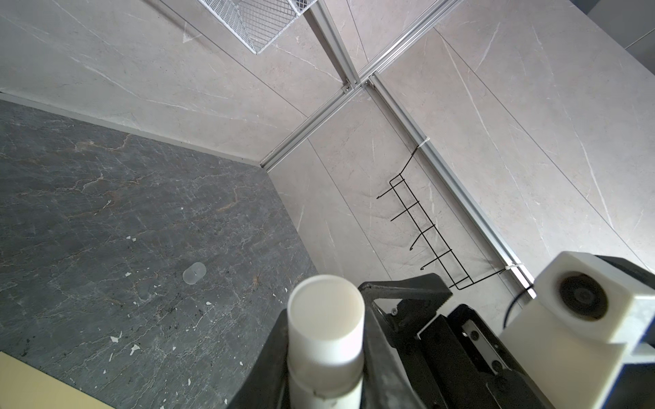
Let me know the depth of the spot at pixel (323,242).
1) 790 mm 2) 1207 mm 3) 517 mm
1
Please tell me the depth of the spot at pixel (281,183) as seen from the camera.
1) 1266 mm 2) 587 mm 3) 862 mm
3
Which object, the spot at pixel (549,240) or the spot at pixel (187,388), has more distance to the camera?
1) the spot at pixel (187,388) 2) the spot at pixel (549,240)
2
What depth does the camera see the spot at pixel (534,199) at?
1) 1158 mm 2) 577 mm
2
